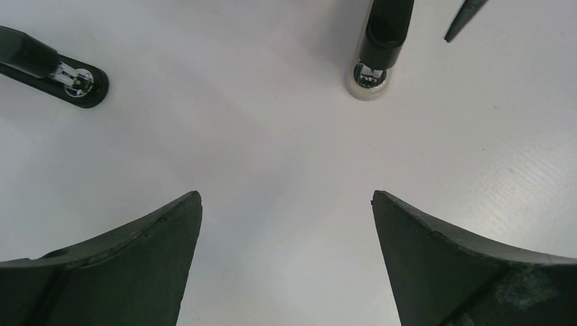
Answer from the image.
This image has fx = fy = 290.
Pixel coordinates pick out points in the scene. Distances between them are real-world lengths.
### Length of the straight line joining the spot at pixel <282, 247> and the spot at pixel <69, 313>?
0.189 metres

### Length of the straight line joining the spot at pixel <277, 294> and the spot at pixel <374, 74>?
0.194 metres

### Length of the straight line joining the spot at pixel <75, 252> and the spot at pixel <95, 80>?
0.262 metres

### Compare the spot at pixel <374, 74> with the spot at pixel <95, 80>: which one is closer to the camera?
The spot at pixel <374, 74>

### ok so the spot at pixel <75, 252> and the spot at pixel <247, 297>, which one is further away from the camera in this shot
The spot at pixel <247, 297>

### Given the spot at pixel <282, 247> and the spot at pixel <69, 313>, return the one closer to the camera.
The spot at pixel <69, 313>

